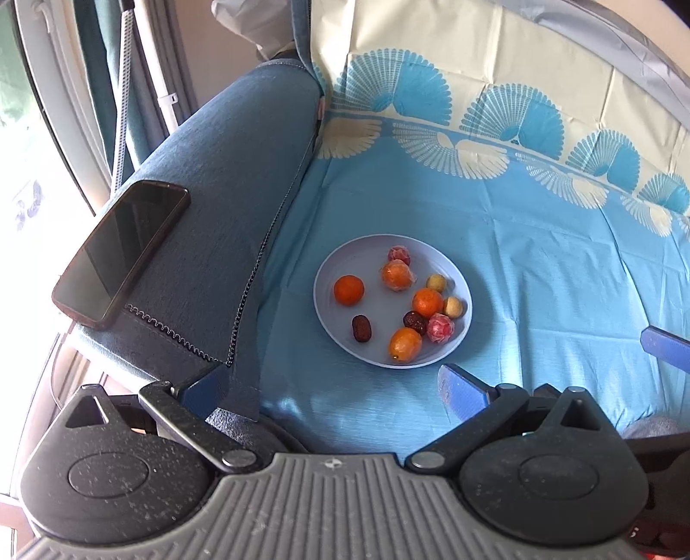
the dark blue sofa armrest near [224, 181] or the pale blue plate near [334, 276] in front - The dark blue sofa armrest.
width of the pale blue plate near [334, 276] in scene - 20 centimeters.
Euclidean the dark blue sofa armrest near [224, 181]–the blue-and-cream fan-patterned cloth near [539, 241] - 50 centimeters.
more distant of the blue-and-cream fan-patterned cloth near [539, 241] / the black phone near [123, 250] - The blue-and-cream fan-patterned cloth.
